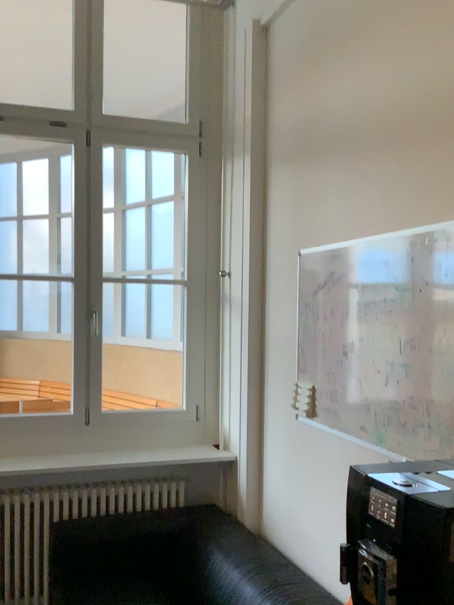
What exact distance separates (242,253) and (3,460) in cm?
154

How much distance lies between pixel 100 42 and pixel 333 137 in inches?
68.8

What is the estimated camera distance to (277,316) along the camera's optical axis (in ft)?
9.96

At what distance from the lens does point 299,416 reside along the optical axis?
2778 millimetres

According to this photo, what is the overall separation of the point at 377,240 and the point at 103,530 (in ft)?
6.48

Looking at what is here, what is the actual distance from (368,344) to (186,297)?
70.7 inches

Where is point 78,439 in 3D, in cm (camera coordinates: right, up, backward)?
(-78, -72, -350)

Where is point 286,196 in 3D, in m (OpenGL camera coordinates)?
(0.26, 0.46, -2.94)

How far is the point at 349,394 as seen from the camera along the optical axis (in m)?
2.34

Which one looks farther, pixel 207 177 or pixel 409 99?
pixel 207 177

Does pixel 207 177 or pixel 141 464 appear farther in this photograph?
pixel 207 177

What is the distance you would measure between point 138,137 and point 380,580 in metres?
2.94

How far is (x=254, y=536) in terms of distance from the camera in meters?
2.96

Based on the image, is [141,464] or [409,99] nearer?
[409,99]

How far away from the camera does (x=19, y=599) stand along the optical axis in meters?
3.30

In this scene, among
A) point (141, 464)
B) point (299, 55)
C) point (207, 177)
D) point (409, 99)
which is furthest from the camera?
point (207, 177)

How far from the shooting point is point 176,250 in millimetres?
3878

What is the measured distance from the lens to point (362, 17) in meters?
2.29

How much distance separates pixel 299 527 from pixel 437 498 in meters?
1.68

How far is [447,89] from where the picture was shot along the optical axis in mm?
1834

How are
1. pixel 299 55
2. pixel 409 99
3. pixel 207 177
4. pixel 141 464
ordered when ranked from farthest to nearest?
1. pixel 207 177
2. pixel 141 464
3. pixel 299 55
4. pixel 409 99

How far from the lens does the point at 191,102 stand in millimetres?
3831

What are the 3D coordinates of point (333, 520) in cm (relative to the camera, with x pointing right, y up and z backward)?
(38, -78, -236)
